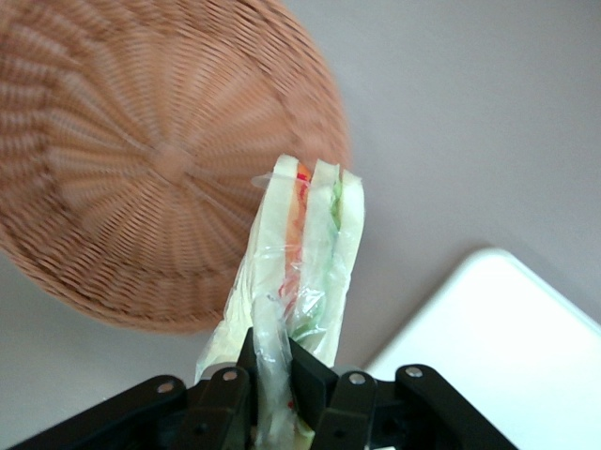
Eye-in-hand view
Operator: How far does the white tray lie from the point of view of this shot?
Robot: Approx. 390 mm
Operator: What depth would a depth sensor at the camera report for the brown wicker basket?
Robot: Approx. 316 mm
